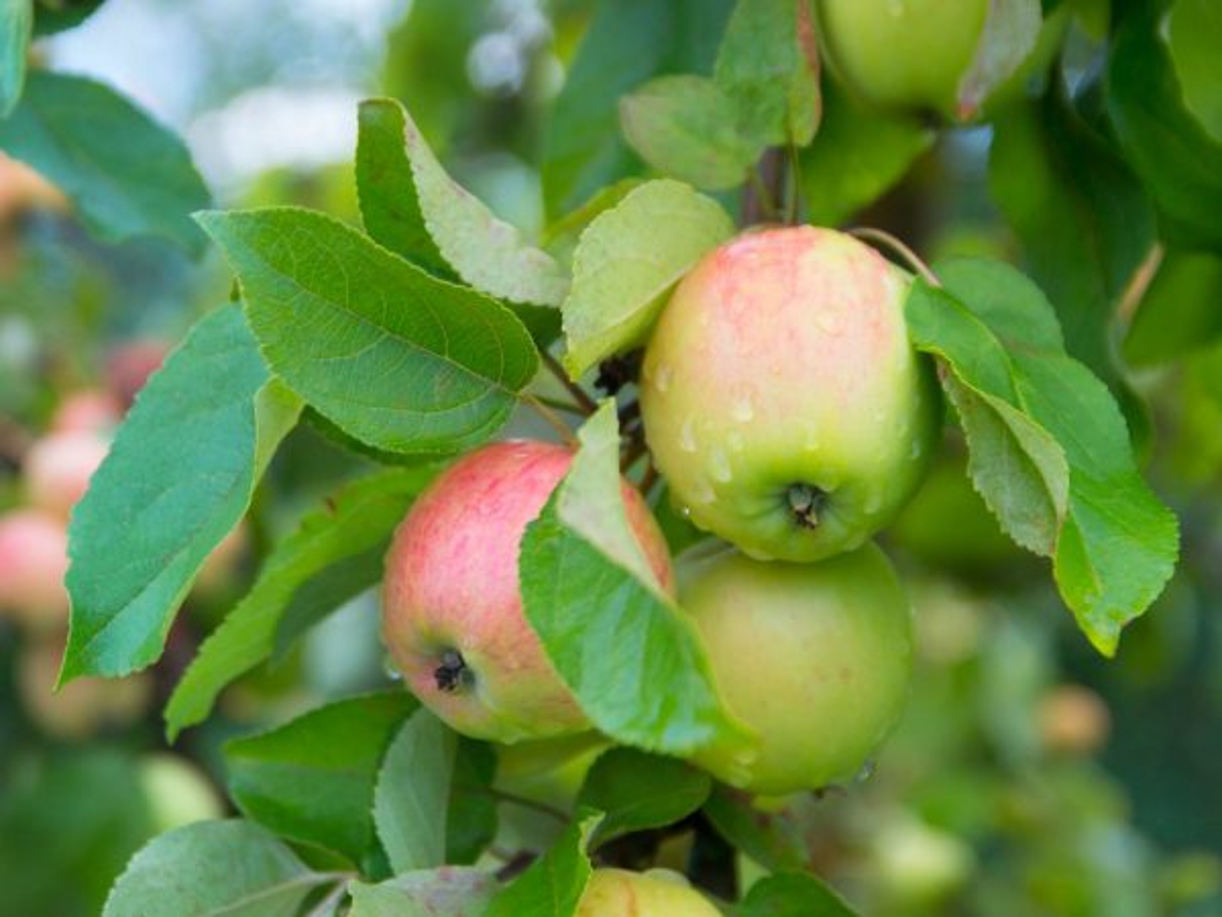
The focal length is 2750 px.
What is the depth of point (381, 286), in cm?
55.2
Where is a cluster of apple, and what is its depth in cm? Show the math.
Location: (750, 475)
Edge pixels: (457, 728), (913, 353)
Apparent size = √((913 − 457)² + (728 − 353)²) = 590 px
True size ≈ 12.2 cm
Distance from the camera = focal length × true size ÷ apparent size = 2750 × 12.2 ÷ 590 = 56.9 cm
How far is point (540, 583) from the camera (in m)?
0.515
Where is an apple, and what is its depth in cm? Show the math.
Location: (789, 394)
Edge pixels: (781, 231), (801, 557)
Apparent size = √((801 − 781)² + (557 − 231)²) = 327 px
True size ≈ 6.7 cm
Distance from the camera = focal length × true size ÷ apparent size = 2750 × 6.7 ÷ 327 = 56.3 cm
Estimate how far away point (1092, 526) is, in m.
0.551
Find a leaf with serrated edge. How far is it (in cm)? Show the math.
Location: (172, 494)
Edge pixels: (74, 677), (249, 331)
Apparent size = √((249 − 74)² + (677 − 331)²) = 388 px
True size ≈ 8.2 cm
Distance from the camera = focal length × true size ÷ apparent size = 2750 × 8.2 ÷ 388 = 58.1 cm
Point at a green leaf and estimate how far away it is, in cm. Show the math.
Location: (1045, 445)
Edge pixels: (948, 265), (1139, 612)
Apparent size = √((1139 − 948)² + (612 − 265)²) = 396 px
True size ≈ 8.0 cm
Distance from the camera = focal length × true size ÷ apparent size = 2750 × 8.0 ÷ 396 = 55.6 cm
